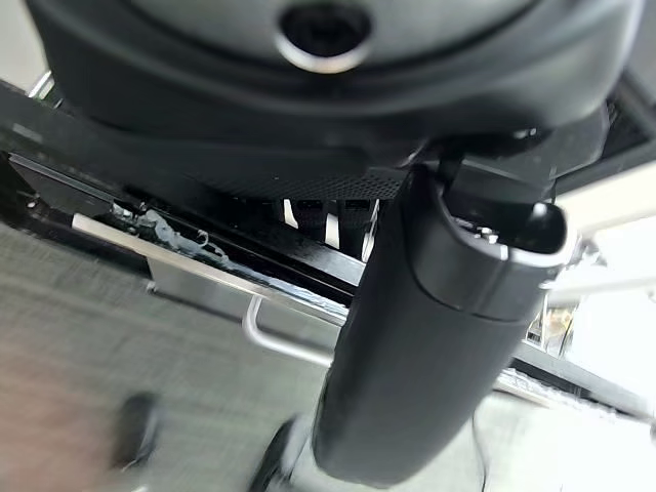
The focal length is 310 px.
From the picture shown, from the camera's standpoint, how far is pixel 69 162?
11.0 centimetres

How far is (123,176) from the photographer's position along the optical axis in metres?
0.114

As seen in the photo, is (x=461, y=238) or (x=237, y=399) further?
(x=237, y=399)

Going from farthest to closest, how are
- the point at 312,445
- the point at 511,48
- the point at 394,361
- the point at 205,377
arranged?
the point at 205,377, the point at 312,445, the point at 394,361, the point at 511,48

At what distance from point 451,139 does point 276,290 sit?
104 millimetres

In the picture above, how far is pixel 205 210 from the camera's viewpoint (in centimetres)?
11.8

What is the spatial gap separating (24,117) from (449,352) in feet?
0.506

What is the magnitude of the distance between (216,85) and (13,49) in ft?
0.553

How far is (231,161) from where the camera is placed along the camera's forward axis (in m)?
0.063

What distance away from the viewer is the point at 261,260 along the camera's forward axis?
0.135 m

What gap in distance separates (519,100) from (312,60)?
0.030 m

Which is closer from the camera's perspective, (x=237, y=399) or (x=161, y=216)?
(x=161, y=216)

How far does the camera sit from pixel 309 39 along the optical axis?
4.2cm

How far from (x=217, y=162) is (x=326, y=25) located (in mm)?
35

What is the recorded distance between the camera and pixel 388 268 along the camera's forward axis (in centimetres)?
6.1

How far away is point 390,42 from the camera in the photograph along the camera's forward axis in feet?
0.135

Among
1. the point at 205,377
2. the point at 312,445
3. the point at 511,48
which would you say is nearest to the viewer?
the point at 511,48

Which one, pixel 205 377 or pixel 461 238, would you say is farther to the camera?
pixel 205 377

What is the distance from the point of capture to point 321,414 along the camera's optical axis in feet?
0.295

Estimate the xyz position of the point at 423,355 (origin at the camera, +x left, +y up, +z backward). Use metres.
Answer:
(-0.017, -0.020, -0.064)

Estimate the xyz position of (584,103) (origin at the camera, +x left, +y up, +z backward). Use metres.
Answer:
(-0.036, 0.023, -0.046)

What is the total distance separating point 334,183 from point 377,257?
4.0cm

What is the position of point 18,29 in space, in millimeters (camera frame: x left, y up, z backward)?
(148, 106, -136)
